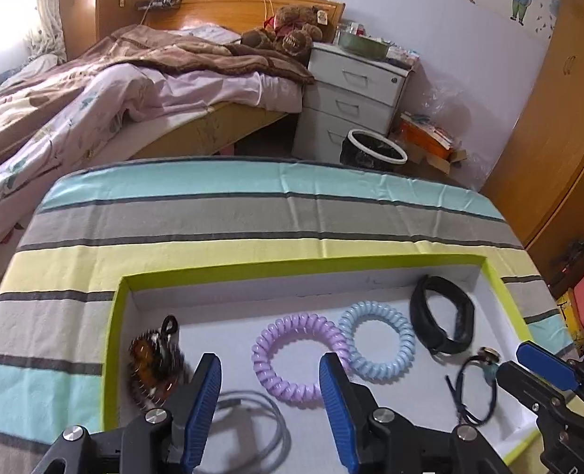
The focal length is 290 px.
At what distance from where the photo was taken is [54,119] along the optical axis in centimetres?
38.8

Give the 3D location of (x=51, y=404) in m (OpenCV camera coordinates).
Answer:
(-0.133, 0.086, 0.096)

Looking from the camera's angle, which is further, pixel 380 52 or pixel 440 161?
pixel 440 161

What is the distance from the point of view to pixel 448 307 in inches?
8.01

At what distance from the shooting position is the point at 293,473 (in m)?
0.106

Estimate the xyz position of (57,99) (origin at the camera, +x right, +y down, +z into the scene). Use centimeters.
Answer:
(-62.5, -42.4, 53.6)

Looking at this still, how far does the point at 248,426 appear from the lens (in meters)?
0.120

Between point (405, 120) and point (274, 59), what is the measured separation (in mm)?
671

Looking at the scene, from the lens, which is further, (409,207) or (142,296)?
(409,207)

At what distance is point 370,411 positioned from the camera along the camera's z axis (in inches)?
2.91

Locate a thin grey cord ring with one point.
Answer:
(270, 432)

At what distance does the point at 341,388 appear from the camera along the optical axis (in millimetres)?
87

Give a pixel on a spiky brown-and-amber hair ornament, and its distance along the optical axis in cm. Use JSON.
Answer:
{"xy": [153, 366], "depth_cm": 11.9}

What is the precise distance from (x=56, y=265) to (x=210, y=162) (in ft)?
0.572

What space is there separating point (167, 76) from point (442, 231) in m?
0.793

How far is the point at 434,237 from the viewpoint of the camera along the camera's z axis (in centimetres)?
26.8

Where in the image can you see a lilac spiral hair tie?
[299, 360]

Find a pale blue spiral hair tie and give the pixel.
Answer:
(378, 340)

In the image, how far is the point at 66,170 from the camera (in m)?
0.402

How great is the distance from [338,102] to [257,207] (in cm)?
106.4

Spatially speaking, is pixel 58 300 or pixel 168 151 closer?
pixel 58 300
